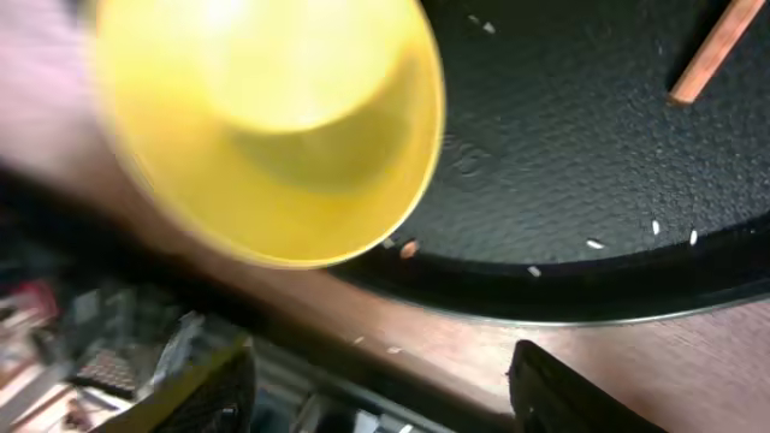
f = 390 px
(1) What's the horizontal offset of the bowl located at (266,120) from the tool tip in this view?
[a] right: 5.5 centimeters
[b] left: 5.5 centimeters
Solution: [b]
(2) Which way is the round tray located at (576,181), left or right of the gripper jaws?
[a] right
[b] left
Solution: [a]
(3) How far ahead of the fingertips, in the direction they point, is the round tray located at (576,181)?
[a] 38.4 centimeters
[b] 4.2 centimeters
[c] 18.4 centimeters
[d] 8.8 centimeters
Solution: [d]
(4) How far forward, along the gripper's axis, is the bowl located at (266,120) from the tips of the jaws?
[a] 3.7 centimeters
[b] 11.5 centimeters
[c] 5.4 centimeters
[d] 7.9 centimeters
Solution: [b]
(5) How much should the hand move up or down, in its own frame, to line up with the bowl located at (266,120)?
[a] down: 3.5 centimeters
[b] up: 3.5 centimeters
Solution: [b]
